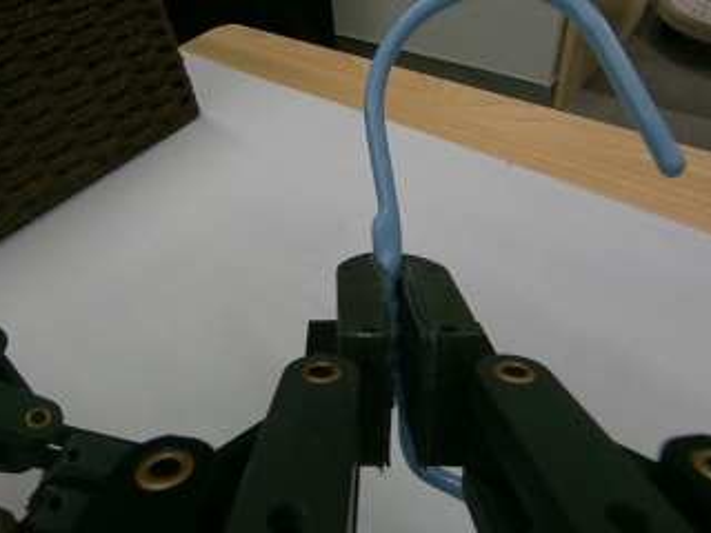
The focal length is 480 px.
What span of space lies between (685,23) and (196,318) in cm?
169.7

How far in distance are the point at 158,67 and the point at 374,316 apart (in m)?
0.309

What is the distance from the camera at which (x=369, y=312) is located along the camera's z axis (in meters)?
0.083

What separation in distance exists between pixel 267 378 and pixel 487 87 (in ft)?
4.411

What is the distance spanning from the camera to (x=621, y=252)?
0.228m

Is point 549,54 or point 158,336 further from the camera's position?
point 549,54

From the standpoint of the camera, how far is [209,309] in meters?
0.234

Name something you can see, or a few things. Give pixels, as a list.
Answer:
- hook [378, 134]

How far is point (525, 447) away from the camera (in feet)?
0.182

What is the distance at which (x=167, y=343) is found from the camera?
0.735ft

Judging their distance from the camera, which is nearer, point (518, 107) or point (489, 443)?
point (489, 443)

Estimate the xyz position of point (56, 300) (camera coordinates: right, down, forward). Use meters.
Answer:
(-0.158, 0.018, 0.251)

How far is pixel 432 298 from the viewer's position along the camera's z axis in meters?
0.088

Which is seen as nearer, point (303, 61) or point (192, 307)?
point (192, 307)

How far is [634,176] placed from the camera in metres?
0.288

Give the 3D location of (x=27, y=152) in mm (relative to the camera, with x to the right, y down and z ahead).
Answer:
(-194, -68, 279)

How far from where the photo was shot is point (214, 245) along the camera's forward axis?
0.870ft

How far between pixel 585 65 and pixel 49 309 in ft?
4.810
